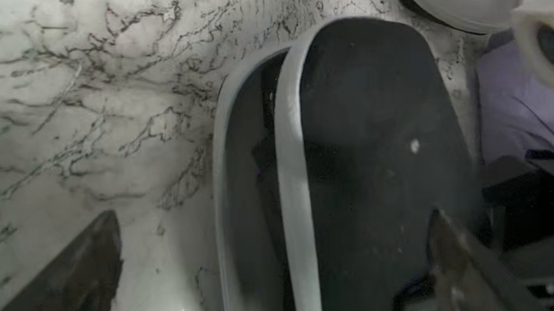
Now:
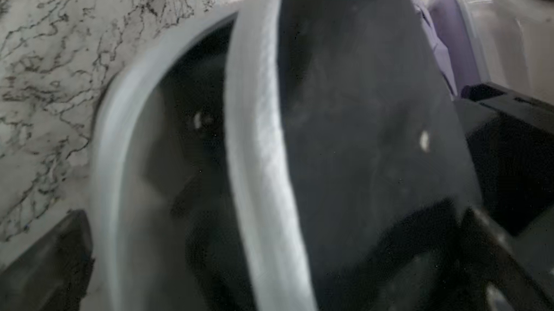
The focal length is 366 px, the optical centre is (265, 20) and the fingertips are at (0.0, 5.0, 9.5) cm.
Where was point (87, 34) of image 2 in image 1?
[235, 44]
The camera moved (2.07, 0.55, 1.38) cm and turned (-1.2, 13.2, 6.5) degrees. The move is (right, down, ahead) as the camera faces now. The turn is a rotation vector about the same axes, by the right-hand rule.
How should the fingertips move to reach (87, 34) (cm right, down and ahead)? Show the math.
Match in image 1: (235, 44)
Lens distortion: small
Corrected for the turn = (235, 44) rotated by (1.2, -13.2, -6.5) degrees = (150, 46)
Parallax in x = 150 - 87 = 63 px
Pixels from centre = 150 - 265 = -115 px
Depth = (focal length * move right - pixels from centre * move ahead) / parallax = (366 * 2.07 - (-115) * 1.38) / 63 = (757.62 - (-158.7)) / 63 = 916.32 / 63 = 14.5 cm
Right of the camera = (x - centre x) * depth / focal length = (87 - 265) * 14.5 / 366 = -7.1 cm
Down from the camera = (y - centre y) * depth / focal length = (34 - 20) * 14.5 / 366 = 0.6 cm
Offset = (right, down, depth) - fingertips = (-7.1, 0.6, 14.5) - (0.0, 5.0, 9.5) = (-7.1, -4.4, 5.0) cm
Would closing now pinch that exact spot? no
